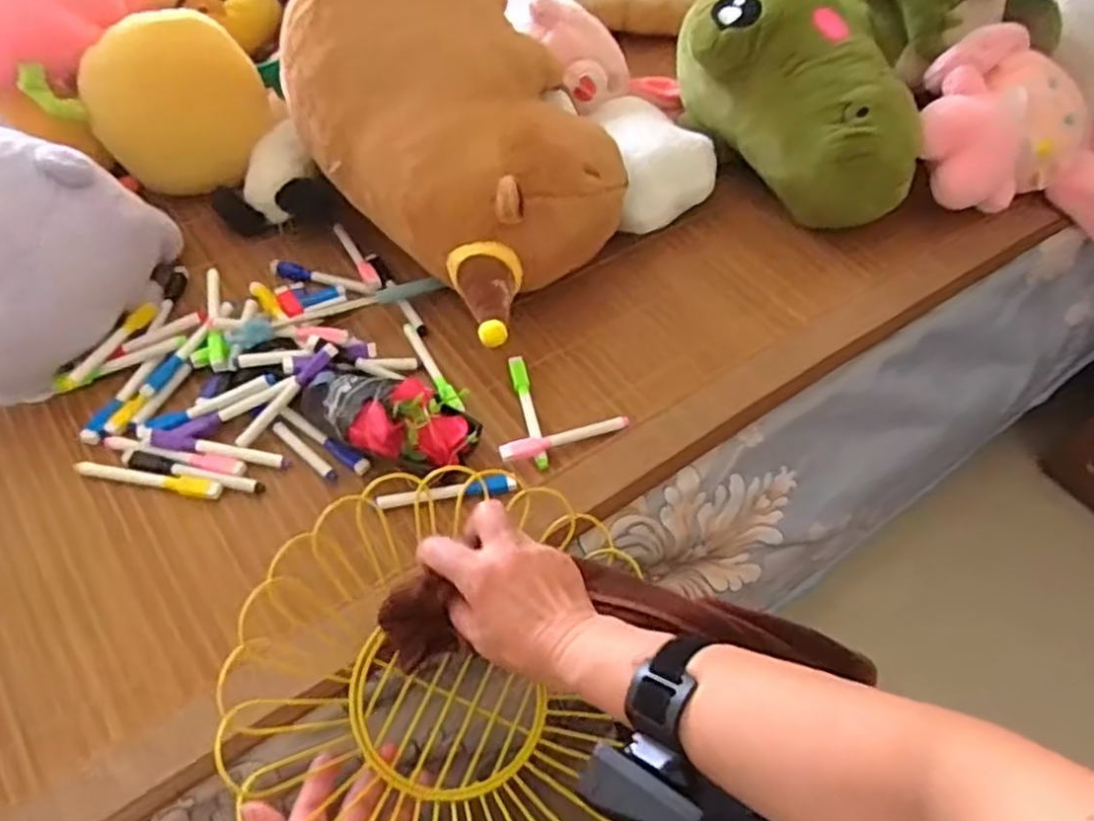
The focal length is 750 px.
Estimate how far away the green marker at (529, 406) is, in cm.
62.9
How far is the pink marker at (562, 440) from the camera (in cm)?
61.2
